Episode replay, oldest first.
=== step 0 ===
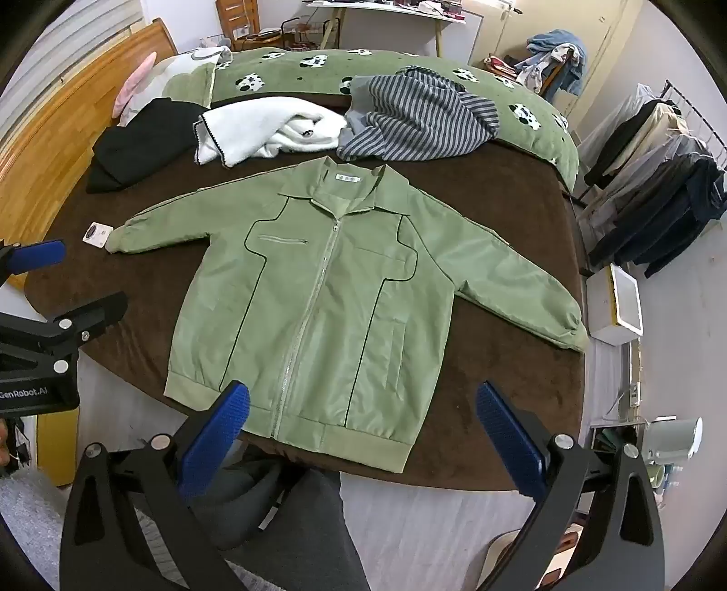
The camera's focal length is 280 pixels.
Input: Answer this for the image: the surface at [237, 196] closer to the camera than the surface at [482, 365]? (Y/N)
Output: N
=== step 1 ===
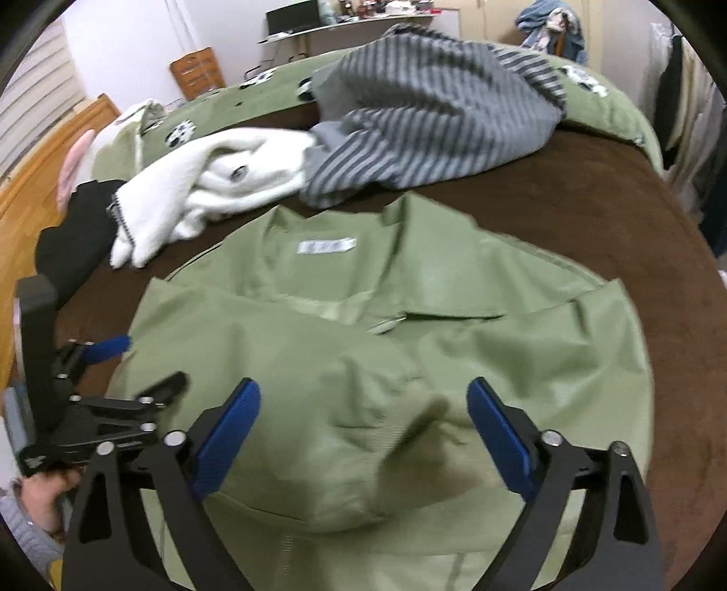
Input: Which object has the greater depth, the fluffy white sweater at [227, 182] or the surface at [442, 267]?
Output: That would be the fluffy white sweater at [227, 182].
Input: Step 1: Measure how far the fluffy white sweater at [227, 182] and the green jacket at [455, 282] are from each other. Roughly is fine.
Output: Close to 34 centimetres.
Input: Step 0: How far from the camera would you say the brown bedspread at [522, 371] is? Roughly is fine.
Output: Somewhere near 50 centimetres.
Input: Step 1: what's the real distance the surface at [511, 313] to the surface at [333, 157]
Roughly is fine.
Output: The distance is about 29 centimetres.
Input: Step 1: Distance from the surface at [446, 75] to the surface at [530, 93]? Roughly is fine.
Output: I get 16 centimetres.
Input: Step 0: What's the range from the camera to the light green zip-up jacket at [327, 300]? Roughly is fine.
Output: Looks like 53 centimetres.
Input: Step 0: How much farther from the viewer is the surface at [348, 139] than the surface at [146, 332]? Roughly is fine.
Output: By about 21 centimetres.
